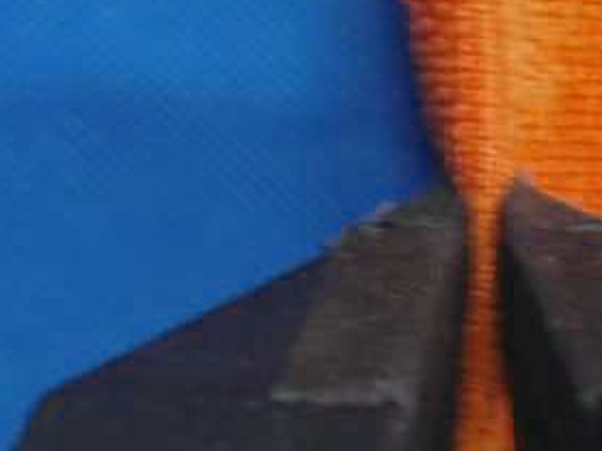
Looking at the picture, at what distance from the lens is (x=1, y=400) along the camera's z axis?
0.169 m

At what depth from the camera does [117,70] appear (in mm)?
165

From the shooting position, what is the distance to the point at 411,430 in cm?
9.6

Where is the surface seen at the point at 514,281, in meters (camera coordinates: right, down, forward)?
(0.020, 0.005, 0.129)

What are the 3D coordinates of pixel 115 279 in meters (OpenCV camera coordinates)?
(-0.022, 0.006, 0.166)

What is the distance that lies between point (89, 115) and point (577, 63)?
0.058 m

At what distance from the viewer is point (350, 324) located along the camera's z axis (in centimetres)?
10.8

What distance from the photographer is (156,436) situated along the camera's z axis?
90 mm

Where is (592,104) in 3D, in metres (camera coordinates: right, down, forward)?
(0.032, -0.013, 0.151)

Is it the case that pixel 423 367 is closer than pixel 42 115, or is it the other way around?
pixel 423 367

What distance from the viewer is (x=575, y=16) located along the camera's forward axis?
0.491 ft

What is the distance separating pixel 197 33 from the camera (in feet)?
0.538

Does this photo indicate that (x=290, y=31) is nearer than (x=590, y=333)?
No

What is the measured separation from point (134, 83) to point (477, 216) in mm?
45

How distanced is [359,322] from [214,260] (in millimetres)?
59

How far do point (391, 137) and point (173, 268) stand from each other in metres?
0.030

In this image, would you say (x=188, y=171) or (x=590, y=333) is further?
(x=188, y=171)

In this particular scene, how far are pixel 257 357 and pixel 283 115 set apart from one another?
66 mm

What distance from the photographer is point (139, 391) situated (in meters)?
0.096

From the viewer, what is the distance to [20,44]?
0.165 meters
